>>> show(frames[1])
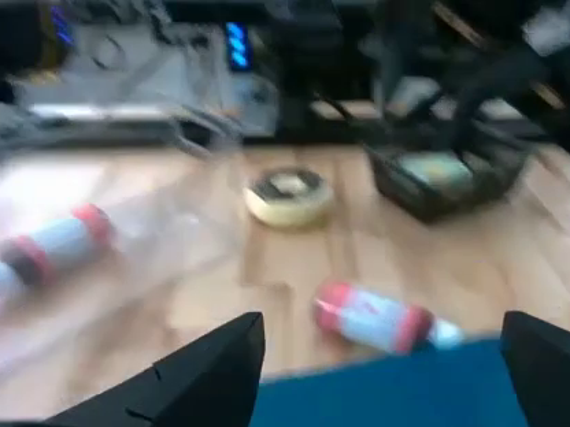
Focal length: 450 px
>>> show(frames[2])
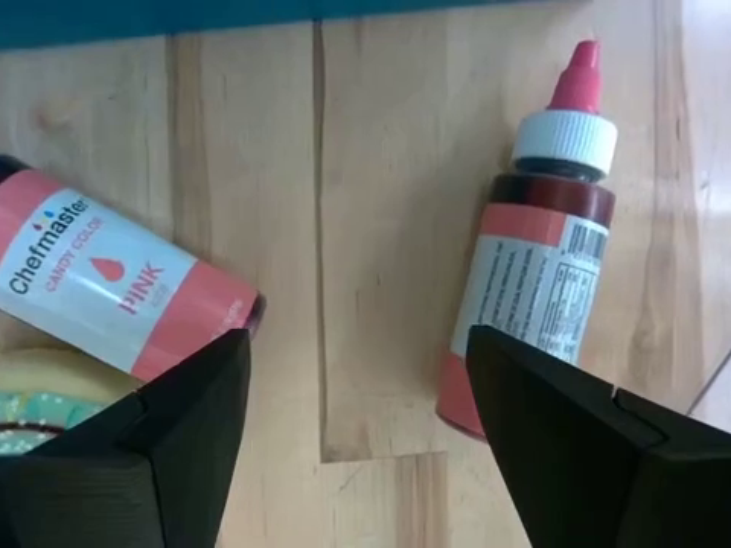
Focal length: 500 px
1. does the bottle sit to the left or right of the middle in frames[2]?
left
